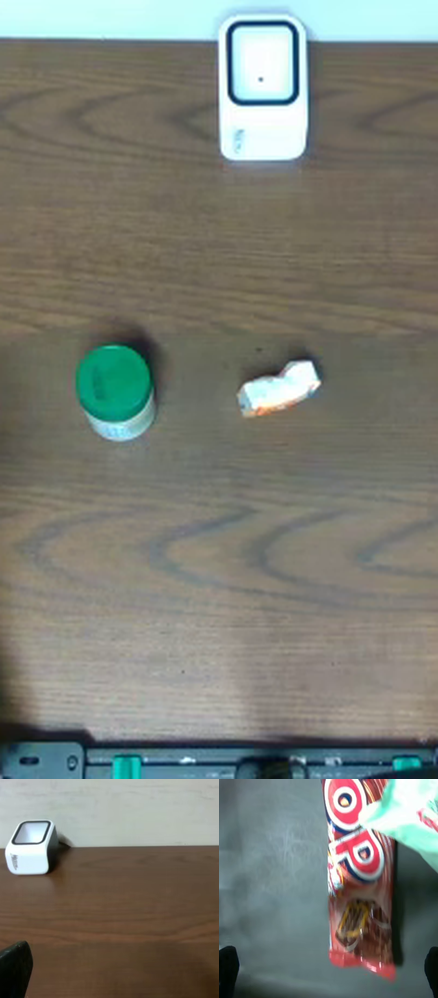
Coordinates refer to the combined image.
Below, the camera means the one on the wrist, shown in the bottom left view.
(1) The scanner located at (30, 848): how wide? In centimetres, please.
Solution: 11.1 cm
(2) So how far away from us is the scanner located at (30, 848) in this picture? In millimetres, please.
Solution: 456 mm
